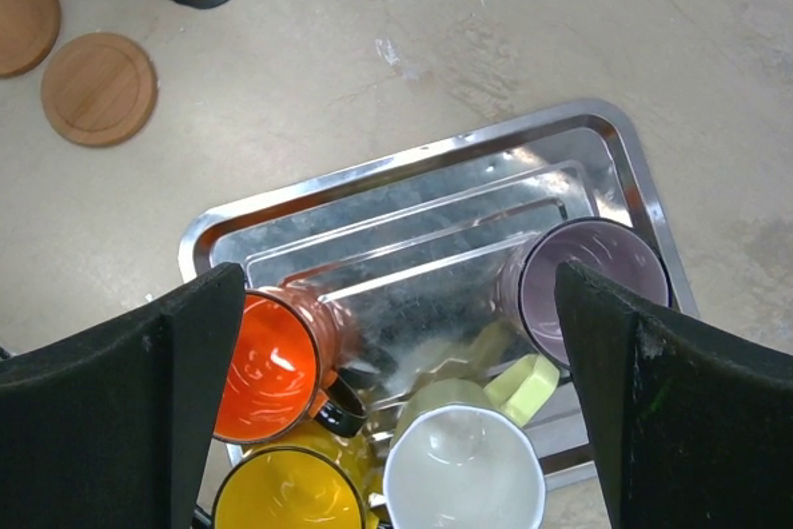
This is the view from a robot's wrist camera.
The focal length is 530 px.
Moving the purple cup at (600,242) away from the photo's centre by pushing: which side is the pusher on, left or right?
A. right
B. left
Answer: B. left
To blur out the purple cup at (600,242) for privacy, which half of the image should I blur, right or left?
A. right
B. left
Answer: A. right
